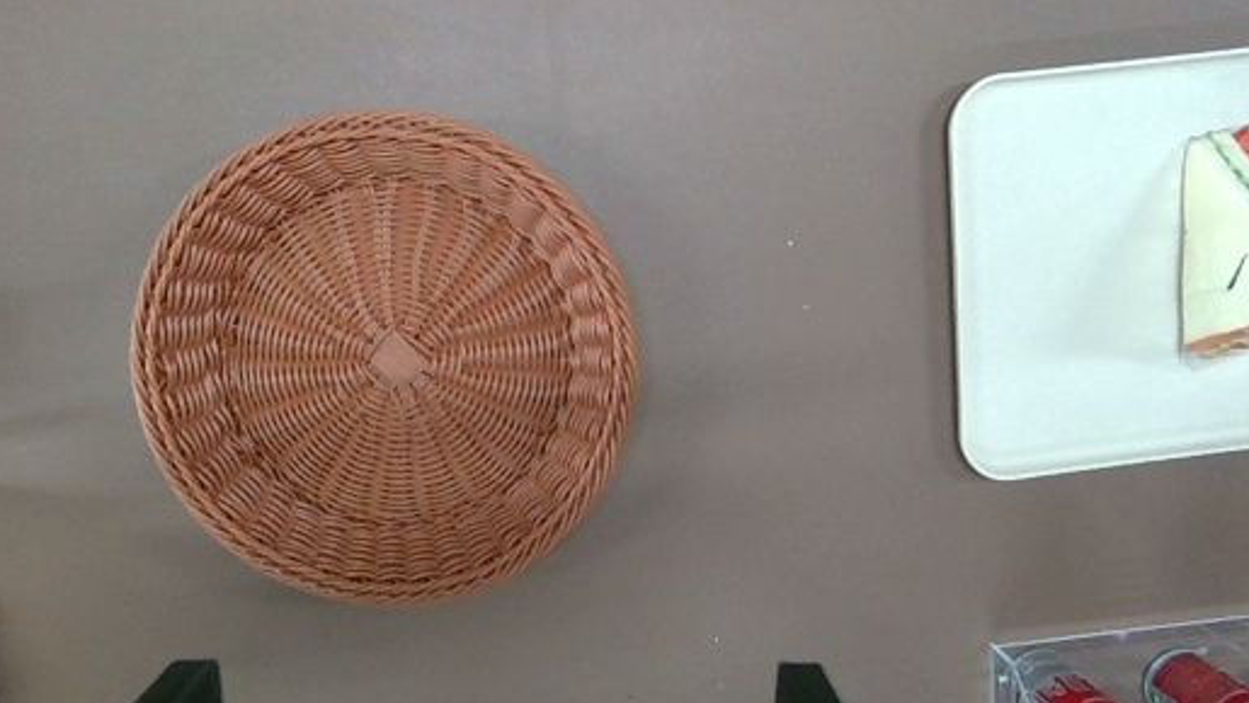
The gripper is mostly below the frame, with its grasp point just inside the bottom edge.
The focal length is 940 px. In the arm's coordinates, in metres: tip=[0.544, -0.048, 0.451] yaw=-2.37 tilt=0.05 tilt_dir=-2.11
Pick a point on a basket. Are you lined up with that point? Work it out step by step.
Basket: at (384, 328)
Where the gripper would land: (522, 353)
Error right in the picture ≈ -0.086 m
Error up in the picture ≈ 0.016 m
Picture right, in the arm's axes = (cos(yaw), sin(yaw)) = (cos(-2.37), sin(-2.37)) = (-0.717, -0.697)
Picture up, in the arm's axes = (-sin(yaw), cos(yaw)) = (0.697, -0.717)
Move = error right * picture right + error up * picture up = -0.086 * (-0.717, -0.697) + 0.016 * (0.697, -0.717) = (0.073, 0.048) m
Goal = tip + move = (0.544, -0.048) + (0.073, 0.048) = (0.617, 0.000) m
Length of the move = sqrt(0.073^2 + 0.048^2) = 0.087 m
Lined up (within 0.02 m)? 0.087 >= 0.02, so no
